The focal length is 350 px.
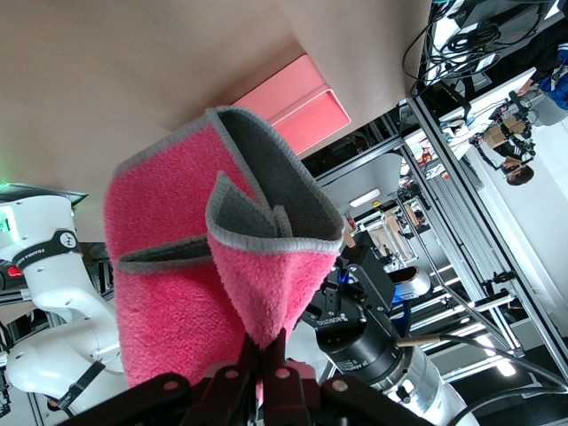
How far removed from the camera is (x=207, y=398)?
0.326ft

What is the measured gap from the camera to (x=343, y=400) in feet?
0.33

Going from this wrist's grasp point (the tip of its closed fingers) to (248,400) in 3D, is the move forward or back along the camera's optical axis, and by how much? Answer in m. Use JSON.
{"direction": "back", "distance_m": 0.041}

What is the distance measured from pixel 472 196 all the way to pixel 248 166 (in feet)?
4.02

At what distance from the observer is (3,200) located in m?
0.74

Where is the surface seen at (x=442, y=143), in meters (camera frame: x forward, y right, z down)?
(1.213, 0.551, -0.261)

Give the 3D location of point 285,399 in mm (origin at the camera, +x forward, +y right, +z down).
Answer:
(98, 0, 52)

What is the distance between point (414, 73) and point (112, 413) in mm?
1165

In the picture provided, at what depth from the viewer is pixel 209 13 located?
0.53 meters

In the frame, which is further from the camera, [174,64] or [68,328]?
[68,328]

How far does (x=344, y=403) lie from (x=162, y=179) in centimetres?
12.7

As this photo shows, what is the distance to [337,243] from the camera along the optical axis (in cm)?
14.8

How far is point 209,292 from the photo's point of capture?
156mm

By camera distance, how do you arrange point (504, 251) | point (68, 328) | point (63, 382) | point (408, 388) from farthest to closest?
1. point (504, 251)
2. point (68, 328)
3. point (63, 382)
4. point (408, 388)

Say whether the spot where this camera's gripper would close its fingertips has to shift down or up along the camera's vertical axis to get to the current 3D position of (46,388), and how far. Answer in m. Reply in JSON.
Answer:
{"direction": "down", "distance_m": 0.284}

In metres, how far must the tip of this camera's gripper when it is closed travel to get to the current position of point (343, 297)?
0.19

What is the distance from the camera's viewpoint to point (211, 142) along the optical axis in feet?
0.56

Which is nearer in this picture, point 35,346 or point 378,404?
point 378,404

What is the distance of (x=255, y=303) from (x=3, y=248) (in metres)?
0.87

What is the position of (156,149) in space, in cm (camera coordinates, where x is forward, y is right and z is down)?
(17.3, -6.6, -3.4)

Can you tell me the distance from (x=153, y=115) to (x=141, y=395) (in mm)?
690

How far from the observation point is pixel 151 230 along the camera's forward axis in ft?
0.55

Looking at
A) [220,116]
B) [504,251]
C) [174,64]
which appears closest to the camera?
[220,116]

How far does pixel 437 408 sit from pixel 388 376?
0.07 meters

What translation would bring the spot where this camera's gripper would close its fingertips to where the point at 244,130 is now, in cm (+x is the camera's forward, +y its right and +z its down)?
(1.1, -1.1, -10.6)

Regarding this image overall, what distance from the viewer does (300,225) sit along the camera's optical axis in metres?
0.16

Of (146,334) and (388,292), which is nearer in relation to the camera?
(146,334)
